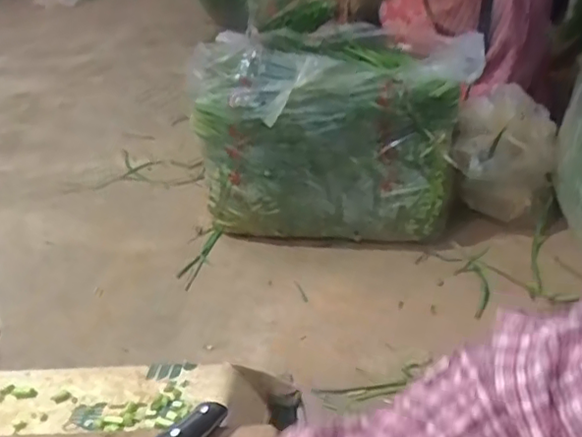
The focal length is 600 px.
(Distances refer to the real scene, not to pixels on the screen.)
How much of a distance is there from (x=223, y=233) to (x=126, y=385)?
2.369 feet

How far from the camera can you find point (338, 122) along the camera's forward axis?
3.306ft

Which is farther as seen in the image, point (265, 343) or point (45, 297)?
point (45, 297)

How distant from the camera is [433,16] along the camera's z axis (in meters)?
1.00

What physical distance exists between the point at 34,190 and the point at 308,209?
0.86m

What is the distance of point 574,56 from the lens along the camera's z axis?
1.24 m

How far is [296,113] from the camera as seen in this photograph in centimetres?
106.6

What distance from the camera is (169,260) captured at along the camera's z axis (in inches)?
52.48

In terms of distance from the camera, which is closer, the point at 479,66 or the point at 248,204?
the point at 479,66

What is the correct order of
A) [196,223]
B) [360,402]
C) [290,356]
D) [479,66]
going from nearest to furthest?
[479,66]
[360,402]
[290,356]
[196,223]

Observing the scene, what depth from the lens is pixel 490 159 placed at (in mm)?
1014

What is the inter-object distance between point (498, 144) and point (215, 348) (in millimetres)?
616

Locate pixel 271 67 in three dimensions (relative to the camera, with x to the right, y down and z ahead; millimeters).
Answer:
(-35, -278, 1109)

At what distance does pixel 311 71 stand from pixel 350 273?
37.4 cm

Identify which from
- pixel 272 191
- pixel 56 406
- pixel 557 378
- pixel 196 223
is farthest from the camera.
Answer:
pixel 196 223

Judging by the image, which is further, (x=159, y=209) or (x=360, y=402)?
(x=159, y=209)

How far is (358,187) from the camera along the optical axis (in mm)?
1075

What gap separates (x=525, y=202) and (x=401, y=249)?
24.0cm

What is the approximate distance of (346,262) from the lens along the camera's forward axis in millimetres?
1135

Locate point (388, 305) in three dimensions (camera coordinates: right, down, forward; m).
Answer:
(0.176, 0.156, 1.072)

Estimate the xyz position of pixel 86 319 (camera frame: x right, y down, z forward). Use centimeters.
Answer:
(-40.4, 19.9, 120.6)

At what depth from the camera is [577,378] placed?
270 millimetres

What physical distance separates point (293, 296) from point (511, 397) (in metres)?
0.85
